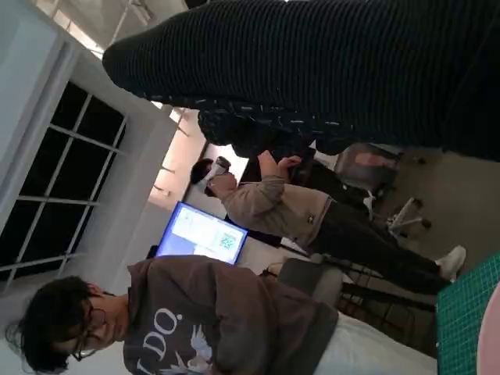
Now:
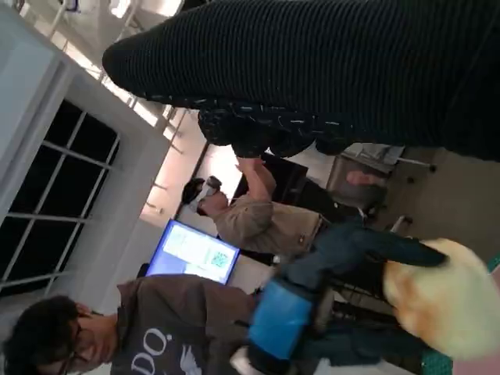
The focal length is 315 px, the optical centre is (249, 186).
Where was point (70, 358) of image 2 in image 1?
[84, 336]
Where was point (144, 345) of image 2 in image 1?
[155, 324]
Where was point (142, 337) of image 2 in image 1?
[153, 317]
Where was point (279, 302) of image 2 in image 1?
moved
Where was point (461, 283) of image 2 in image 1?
moved
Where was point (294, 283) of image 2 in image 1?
moved
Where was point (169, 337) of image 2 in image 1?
[179, 316]
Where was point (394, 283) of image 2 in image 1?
moved
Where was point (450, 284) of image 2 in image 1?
moved
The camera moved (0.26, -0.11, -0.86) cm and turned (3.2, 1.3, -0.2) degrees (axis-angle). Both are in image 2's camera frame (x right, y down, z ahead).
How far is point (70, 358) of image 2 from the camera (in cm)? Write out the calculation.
Same point in image 1: (84, 336)
Lens distortion: small
Corrected for the turn = (84, 336) rotated by (-3.2, -1.3, 0.2) degrees = (69, 360)
Shift in y = 360 − 358 = 2 px, too small to triangulate
Estimated depth ≈ 66.6 cm
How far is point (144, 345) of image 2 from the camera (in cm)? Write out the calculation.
Same point in image 1: (155, 324)
Lens distortion: small
Corrected for the turn = (155, 324) rotated by (-3.2, -1.3, 0.2) degrees = (144, 346)
Shift in y = 346 − 345 = 1 px, too small to triangulate
Estimated depth ≈ 74.0 cm
